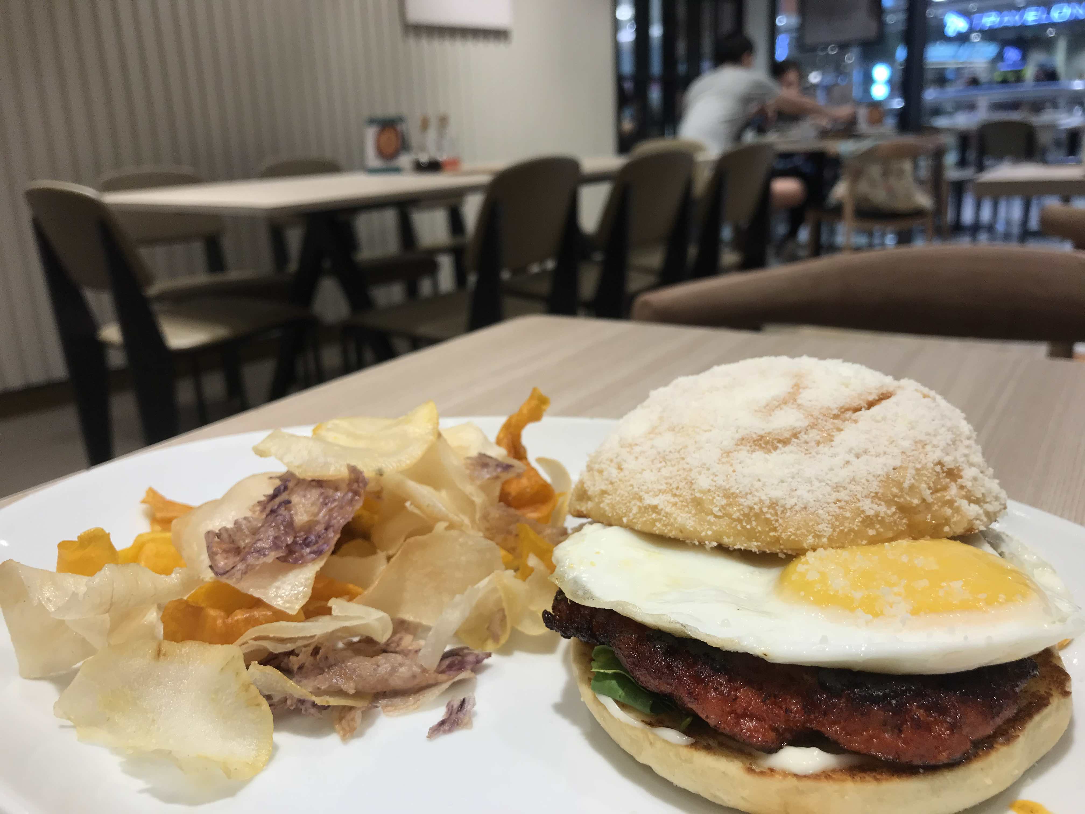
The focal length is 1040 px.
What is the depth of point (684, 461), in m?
0.251
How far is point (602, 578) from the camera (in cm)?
23.6
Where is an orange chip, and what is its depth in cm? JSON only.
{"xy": [218, 614], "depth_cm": 24.9}
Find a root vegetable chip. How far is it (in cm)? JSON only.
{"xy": [173, 704], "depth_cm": 22.4}
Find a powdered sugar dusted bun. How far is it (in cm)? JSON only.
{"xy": [791, 460], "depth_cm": 24.0}
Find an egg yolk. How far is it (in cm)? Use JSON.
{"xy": [905, 579], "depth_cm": 21.5}
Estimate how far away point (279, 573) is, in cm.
24.7
